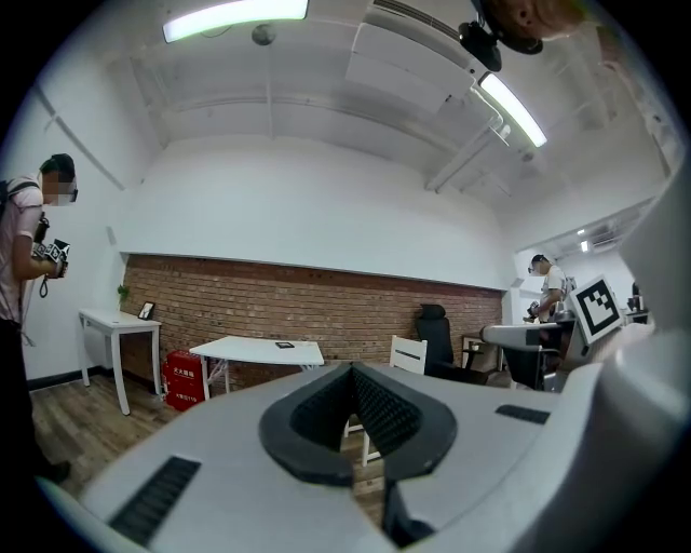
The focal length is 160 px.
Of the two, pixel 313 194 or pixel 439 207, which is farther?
pixel 439 207

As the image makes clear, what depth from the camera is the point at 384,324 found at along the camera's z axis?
1617 millimetres

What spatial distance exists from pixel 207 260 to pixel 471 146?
296.6cm

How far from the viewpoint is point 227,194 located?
4.260 ft

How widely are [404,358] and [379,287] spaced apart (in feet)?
2.48

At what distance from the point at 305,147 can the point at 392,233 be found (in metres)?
1.49

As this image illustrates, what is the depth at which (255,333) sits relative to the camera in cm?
129.7

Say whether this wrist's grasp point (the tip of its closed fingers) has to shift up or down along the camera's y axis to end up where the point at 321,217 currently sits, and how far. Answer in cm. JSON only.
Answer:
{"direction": "up", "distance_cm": 64.8}

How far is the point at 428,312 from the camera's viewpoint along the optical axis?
1595 mm

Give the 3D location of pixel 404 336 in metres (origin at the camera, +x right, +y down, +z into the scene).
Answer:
(0.611, 0.623, 1.648)

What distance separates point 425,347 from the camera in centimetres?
97.8

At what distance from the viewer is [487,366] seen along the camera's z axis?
1.92 m

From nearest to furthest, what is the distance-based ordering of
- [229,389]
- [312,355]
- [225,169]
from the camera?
1. [312,355]
2. [229,389]
3. [225,169]

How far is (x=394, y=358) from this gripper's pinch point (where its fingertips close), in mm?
1324

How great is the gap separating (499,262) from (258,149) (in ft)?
12.99

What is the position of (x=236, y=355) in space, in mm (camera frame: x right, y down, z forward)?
(-623, 435, 762)

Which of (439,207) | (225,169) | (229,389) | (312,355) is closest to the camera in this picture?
(312,355)

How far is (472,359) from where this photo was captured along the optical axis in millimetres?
1314

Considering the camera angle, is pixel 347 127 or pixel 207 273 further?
pixel 347 127

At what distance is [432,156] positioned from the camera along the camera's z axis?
1783mm

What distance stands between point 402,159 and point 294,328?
2522 millimetres

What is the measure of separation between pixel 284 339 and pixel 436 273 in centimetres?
176.2

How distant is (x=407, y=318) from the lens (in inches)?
66.77

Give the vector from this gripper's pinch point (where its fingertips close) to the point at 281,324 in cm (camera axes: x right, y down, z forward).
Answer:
(-60.4, 35.8, 126.1)

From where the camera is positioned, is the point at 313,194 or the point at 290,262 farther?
the point at 313,194

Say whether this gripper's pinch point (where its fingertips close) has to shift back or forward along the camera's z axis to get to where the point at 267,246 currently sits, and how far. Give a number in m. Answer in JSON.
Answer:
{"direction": "forward", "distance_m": 1.225}

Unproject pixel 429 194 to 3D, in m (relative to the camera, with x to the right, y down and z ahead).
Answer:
(1.139, -1.175, 1.989)
